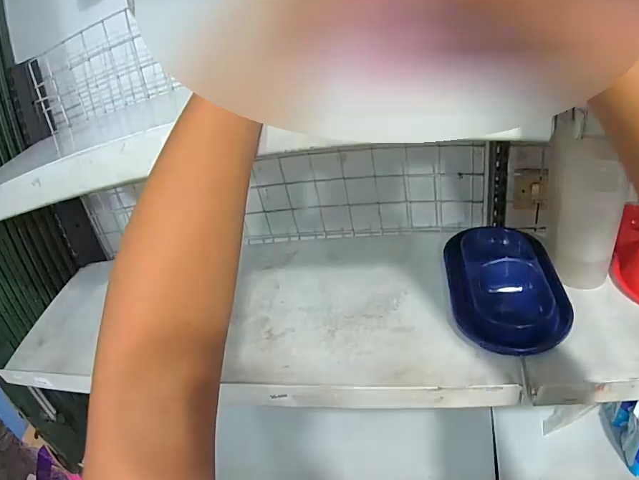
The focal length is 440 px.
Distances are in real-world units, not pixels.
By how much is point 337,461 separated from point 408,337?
309 mm

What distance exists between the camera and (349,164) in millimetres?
747

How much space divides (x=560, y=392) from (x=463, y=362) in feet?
0.37

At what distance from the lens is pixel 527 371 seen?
427 millimetres

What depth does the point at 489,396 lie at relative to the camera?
1.317ft

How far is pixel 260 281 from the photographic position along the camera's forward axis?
683 mm

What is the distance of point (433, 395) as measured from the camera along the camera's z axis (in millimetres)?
422

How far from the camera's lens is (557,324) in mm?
451

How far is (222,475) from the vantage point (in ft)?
2.45

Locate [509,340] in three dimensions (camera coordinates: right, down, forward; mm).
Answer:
(214, 111, 456)

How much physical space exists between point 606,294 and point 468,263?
19.2 cm

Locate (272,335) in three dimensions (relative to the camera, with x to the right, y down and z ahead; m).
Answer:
(-0.063, 0.121, 0.562)

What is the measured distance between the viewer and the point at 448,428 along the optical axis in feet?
2.24

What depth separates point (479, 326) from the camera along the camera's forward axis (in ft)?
1.59

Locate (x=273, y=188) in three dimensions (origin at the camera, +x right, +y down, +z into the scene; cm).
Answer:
(-8.6, -9.5, 81.0)
